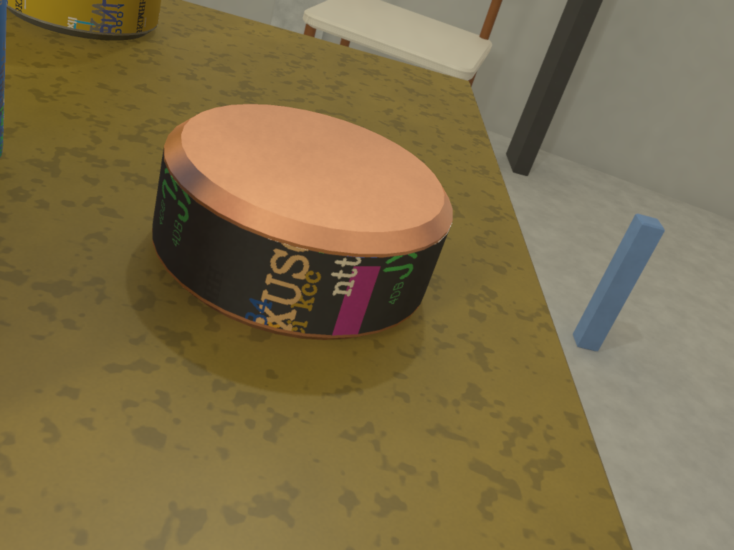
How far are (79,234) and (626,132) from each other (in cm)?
282.3

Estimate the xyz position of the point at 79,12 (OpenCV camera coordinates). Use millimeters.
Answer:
(-128, -117, 337)

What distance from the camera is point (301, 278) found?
0.189m

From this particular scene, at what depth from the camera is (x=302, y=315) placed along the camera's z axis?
0.639 feet

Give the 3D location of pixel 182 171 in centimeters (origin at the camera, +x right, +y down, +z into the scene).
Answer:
(-4.8, -2.7, 19.5)

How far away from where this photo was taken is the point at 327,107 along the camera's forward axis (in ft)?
1.180

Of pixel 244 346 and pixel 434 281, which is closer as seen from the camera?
pixel 244 346

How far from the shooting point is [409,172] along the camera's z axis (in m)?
0.229

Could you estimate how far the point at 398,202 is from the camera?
20.9 cm

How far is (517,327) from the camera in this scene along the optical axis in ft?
0.785

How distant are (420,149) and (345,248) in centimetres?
17.1

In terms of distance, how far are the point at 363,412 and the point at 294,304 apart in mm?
33

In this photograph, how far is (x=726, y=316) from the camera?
212.2 centimetres

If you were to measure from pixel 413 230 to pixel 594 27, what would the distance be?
2.724 meters

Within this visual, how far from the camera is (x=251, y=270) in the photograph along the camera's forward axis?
0.189 meters

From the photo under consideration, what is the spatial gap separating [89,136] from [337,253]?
0.131 metres

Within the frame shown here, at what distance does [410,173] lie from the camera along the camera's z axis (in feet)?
0.749

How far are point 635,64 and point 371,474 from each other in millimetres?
2797

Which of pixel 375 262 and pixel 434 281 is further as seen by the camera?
pixel 434 281

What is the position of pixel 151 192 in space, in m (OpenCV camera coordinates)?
(-0.071, -0.027, 0.247)
